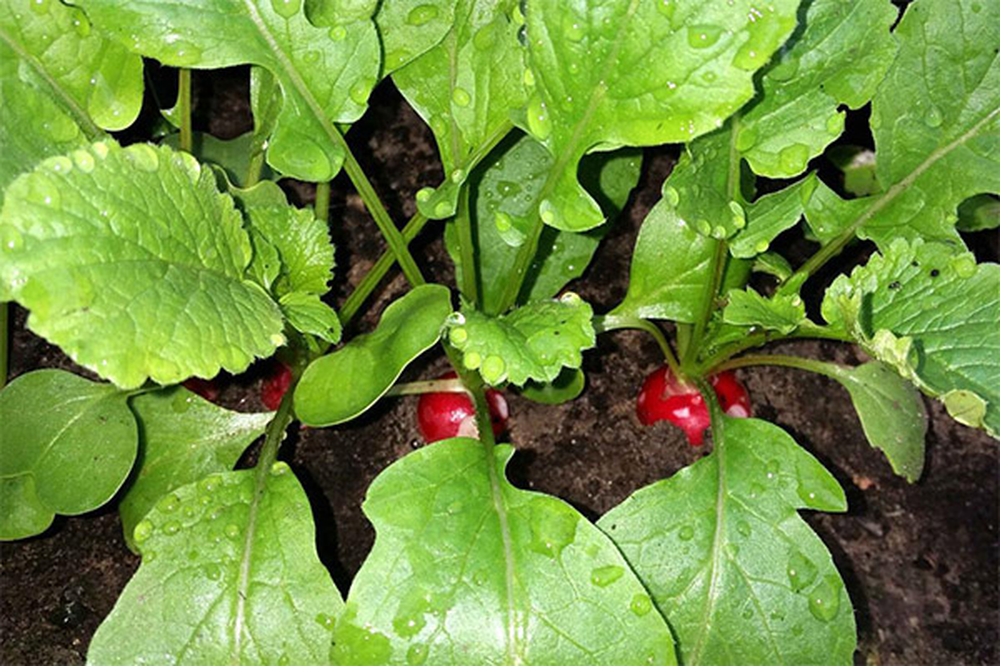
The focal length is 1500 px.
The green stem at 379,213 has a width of 0.003 m.
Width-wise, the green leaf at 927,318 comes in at 0.034 m.
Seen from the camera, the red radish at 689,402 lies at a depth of 0.341 m.
